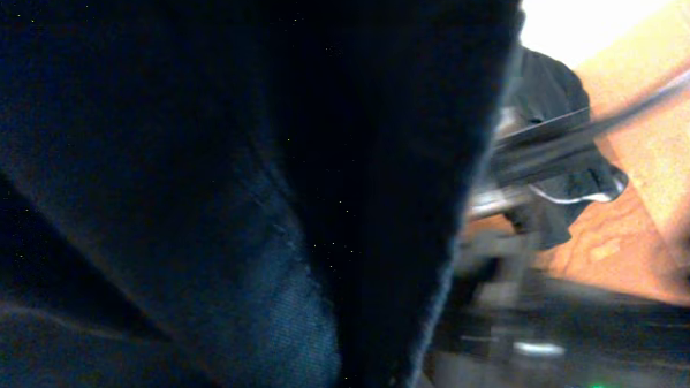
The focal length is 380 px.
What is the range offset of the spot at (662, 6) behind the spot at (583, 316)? 46.5 cm.
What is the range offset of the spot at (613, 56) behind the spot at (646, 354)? 53.9 cm.
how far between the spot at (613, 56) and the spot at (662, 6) 9.5 cm.
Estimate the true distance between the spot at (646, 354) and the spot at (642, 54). 72.1 cm.
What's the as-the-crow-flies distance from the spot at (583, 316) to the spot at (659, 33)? 72.3 cm.
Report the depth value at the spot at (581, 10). 56.5 cm.
